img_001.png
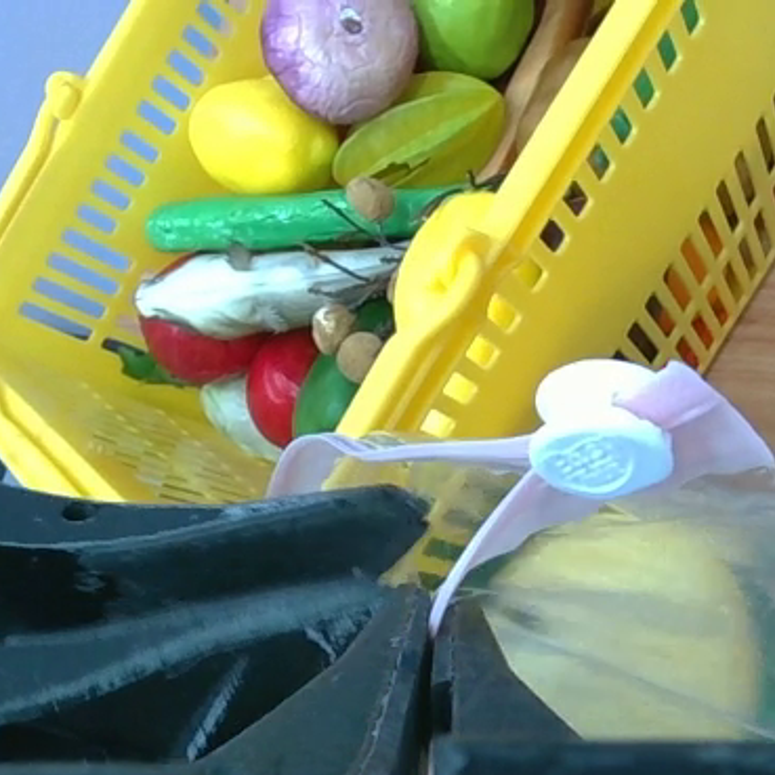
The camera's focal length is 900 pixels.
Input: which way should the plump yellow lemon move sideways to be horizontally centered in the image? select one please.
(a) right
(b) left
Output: (a)
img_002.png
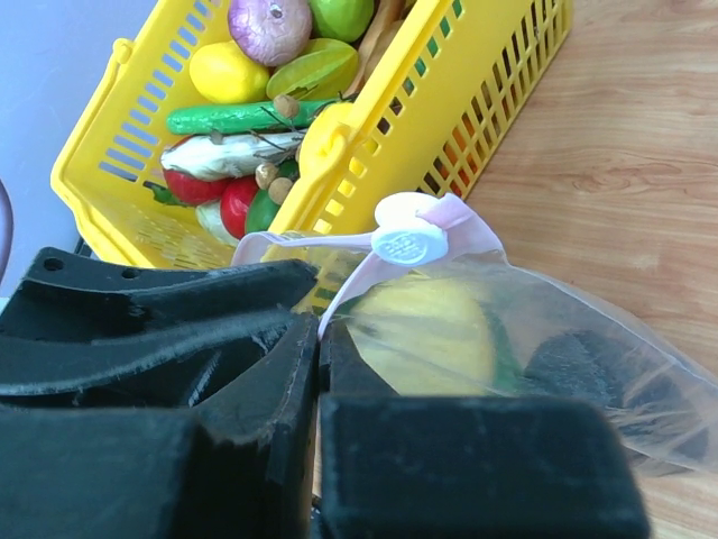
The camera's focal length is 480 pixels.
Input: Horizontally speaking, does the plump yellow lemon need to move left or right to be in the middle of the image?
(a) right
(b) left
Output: (a)
